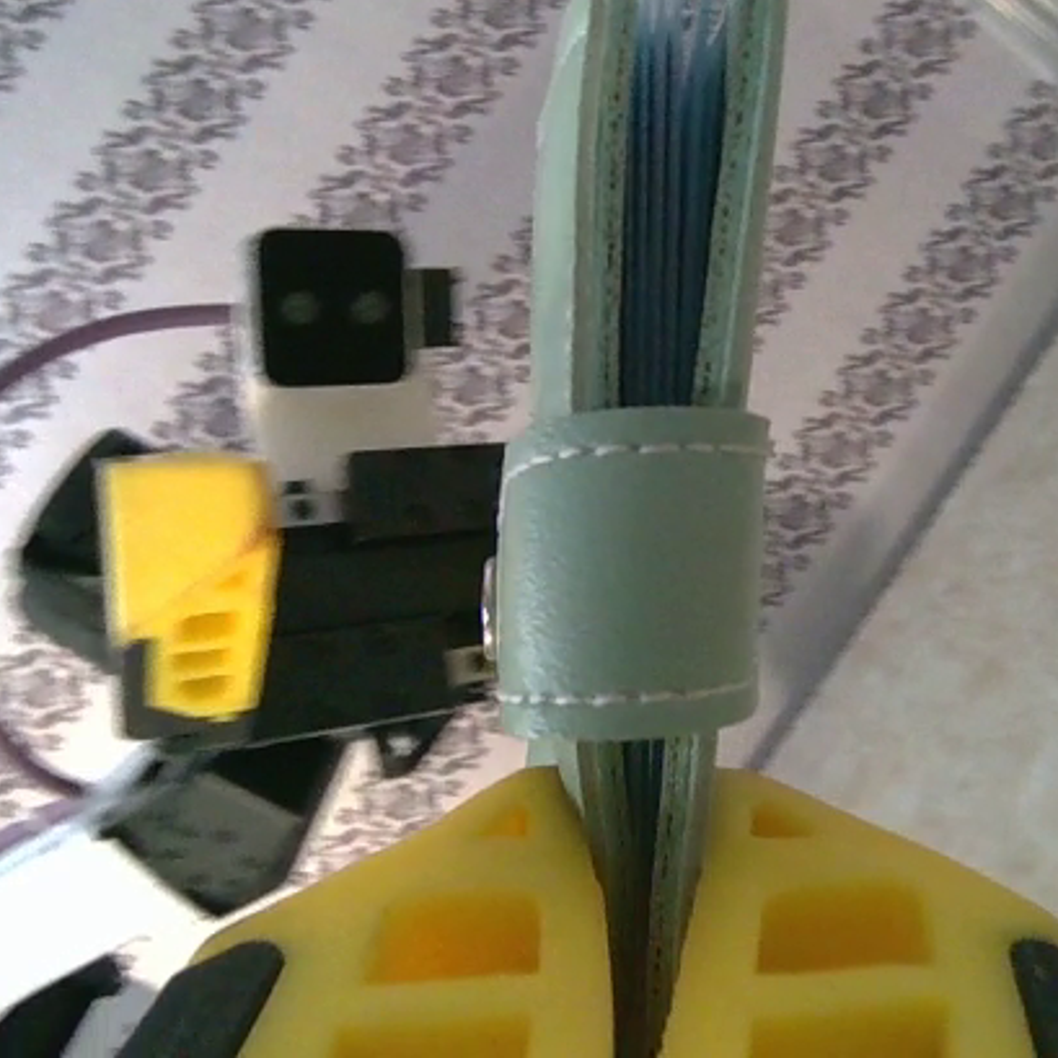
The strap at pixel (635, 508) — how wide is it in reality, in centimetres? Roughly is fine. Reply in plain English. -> The width of the strap at pixel (635, 508) is 2 centimetres.
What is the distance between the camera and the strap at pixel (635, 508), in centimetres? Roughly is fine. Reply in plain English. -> The strap at pixel (635, 508) has a depth from the camera of 7 centimetres.
